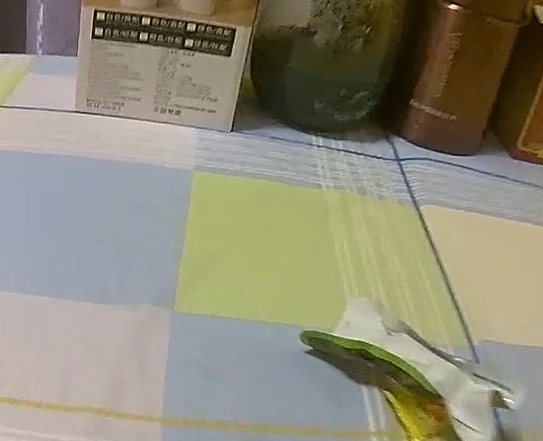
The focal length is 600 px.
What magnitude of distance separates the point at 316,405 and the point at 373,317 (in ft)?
0.203

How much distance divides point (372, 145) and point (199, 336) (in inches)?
11.34

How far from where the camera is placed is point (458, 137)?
1.757 feet

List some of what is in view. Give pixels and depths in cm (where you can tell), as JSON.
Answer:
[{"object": "white box", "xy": [176, 1], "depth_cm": 42.7}, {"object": "table", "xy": [55, 226], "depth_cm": 35.2}, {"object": "snack packets", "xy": [413, 375], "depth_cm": 26.9}, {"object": "green glass jar", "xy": [329, 37]}, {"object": "brown canister", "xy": [466, 45], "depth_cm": 49.4}]

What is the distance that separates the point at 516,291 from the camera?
393 millimetres

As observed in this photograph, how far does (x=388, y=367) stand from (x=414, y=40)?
33.7 centimetres

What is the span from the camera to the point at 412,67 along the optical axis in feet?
1.718

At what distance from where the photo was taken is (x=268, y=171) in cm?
45.3

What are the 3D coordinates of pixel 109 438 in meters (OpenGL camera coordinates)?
(-0.071, -0.093, -0.242)

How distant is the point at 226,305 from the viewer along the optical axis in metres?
0.327

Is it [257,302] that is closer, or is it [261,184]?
[257,302]

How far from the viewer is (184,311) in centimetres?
31.5

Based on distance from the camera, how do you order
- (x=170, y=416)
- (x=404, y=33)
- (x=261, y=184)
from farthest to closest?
1. (x=404, y=33)
2. (x=261, y=184)
3. (x=170, y=416)

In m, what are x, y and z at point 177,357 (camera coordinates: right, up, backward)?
(-0.046, -0.067, -0.288)

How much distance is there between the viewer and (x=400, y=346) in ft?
0.943

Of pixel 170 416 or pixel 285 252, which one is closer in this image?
pixel 170 416

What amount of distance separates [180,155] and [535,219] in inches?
11.64

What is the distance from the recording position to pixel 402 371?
0.900 feet
